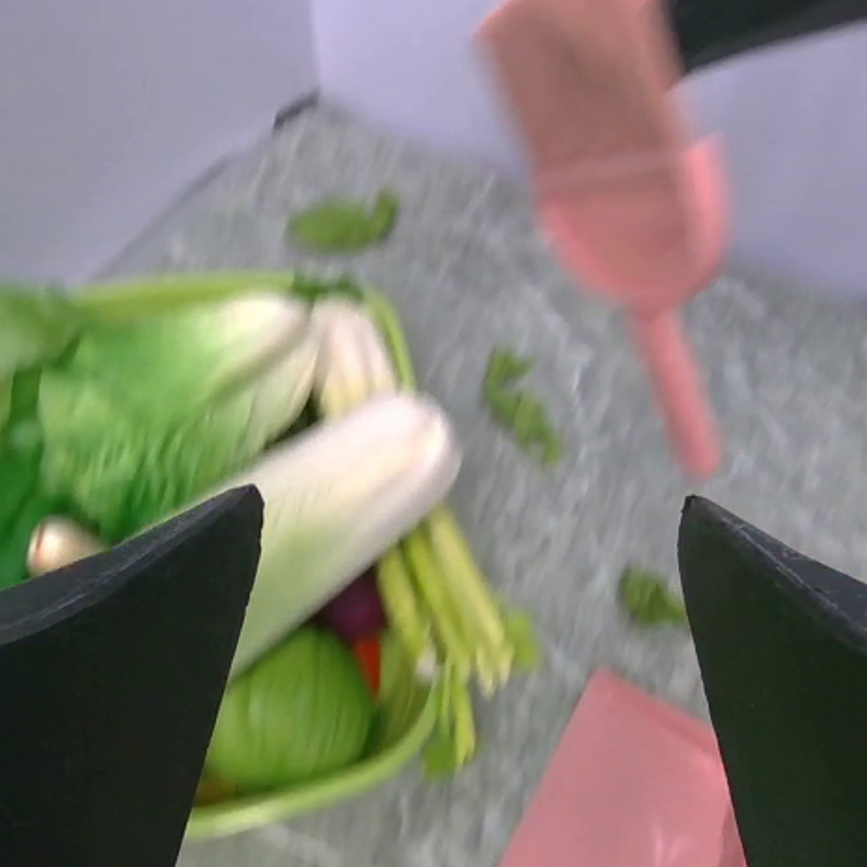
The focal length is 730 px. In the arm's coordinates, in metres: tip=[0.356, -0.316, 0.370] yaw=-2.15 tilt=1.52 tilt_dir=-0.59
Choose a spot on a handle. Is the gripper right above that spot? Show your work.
Handle: pixel (659, 334)
Where the gripper would land: (434, 804)
Gap right in the picture: about 0.073 m
Gap up in the picture: about 0.119 m
Picture right, in the arm's axes = (cos(yaw), sin(yaw)) = (cos(-2.15), sin(-2.15)) = (-0.547, -0.837)
Picture up, in the arm's axes = (-sin(yaw), cos(yaw)) = (0.837, -0.547)
Move = gap right * picture right + gap up * picture up = 0.073 * (-0.547, -0.837) + 0.119 * (0.837, -0.547) = (0.060, -0.126) m
New position = tip + move = (0.356, -0.316) + (0.060, -0.126) = (0.416, -0.442) m
Distance to move = sqrt(0.060^2 + (-0.126)^2) = 0.140 m
Lined up (within 0.02 m)? 0.140 >= 0.02, so no
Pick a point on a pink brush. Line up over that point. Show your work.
Pink brush: pixel (631, 196)
Where the gripper would land: (434, 804)
Gap right in the picture: about 0.051 m
Gap up in the picture: about 0.134 m
Picture right, in the arm's axes = (cos(yaw), sin(yaw)) = (cos(-2.15), sin(-2.15)) = (-0.547, -0.837)
Picture up, in the arm's axes = (-sin(yaw), cos(yaw)) = (0.837, -0.547)
Move = gap right * picture right + gap up * picture up = 0.051 * (-0.547, -0.837) + 0.134 * (0.837, -0.547) = (0.084, -0.116) m
New position = tip + move = (0.356, -0.316) + (0.084, -0.116) = (0.440, -0.432) m
Distance to move = sqrt(0.084^2 + (-0.116)^2) = 0.143 m
Lined up already (within 0.02 m)? 0.143 >= 0.02, so no
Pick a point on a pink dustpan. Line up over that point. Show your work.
Pink dustpan: pixel (631, 793)
Where the gripper would land: (434, 804)
Gap right in the picture: about 0.120 m
Gap up in the picture: about 0.009 m
Picture right, in the arm's axes = (cos(yaw), sin(yaw)) = (cos(-2.15), sin(-2.15)) = (-0.547, -0.837)
Picture up, in the arm's axes = (-sin(yaw), cos(yaw)) = (0.837, -0.547)
Move = gap right * picture right + gap up * picture up = 0.120 * (-0.547, -0.837) + 0.009 * (0.837, -0.547) = (-0.058, -0.105) m
New position = tip + move = (0.356, -0.316) + (-0.058, -0.105) = (0.298, -0.421) m
Distance to move = sqrt((-0.058)^2 + (-0.105)^2) = 0.120 m
Lined up already (within 0.02 m)? 0.120 >= 0.02, so no
